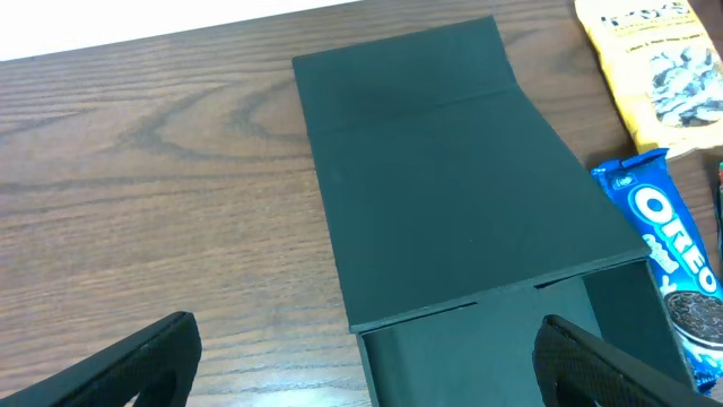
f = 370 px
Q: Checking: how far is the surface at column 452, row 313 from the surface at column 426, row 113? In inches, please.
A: Looks like 6.9 inches.
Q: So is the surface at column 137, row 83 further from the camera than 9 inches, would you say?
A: Yes.
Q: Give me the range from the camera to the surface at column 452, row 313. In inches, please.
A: It's about 11.8 inches away.
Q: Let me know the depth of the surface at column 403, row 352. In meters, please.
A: Its depth is about 0.293 meters.
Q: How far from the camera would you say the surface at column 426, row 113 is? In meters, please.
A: The depth is 0.331 meters.
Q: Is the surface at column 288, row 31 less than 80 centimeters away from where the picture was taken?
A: Yes.
